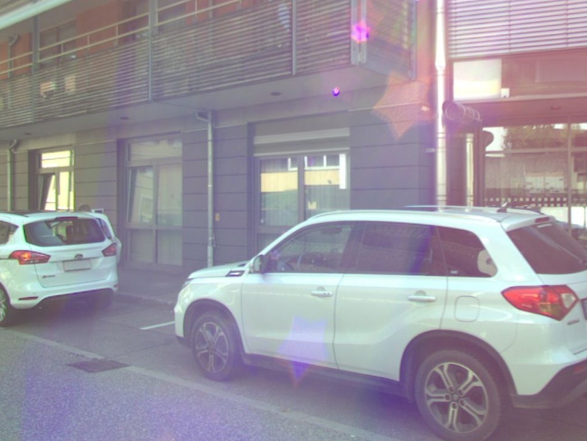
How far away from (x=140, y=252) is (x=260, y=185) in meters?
4.39

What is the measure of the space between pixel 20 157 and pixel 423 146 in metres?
12.5

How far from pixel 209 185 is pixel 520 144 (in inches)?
258

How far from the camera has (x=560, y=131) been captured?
39.1ft

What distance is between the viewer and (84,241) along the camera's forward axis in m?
8.72

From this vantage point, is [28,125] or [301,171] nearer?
[301,171]

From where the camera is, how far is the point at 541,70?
906cm

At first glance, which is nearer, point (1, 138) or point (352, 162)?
point (352, 162)

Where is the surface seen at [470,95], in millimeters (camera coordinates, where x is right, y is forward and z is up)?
(2790, 9447, 1907)

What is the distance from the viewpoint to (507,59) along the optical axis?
9.26 meters

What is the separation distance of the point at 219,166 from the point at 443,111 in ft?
15.2

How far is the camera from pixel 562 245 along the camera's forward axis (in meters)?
4.31

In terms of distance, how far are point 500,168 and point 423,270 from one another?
346 inches

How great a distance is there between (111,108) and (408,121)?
579 cm

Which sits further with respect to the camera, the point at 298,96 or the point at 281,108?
the point at 281,108

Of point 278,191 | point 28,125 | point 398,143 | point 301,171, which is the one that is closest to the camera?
point 398,143

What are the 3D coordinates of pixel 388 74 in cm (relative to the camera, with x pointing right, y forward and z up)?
(138, 871, 205)

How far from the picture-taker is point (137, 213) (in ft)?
47.5

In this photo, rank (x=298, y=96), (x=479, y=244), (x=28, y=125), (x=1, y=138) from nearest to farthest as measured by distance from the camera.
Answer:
(x=479, y=244), (x=298, y=96), (x=28, y=125), (x=1, y=138)

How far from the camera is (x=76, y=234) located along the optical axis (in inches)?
338

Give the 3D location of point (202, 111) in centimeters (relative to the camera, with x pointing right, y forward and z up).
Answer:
(-178, 1167, 207)

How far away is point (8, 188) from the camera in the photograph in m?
17.2

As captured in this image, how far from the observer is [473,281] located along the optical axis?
413cm
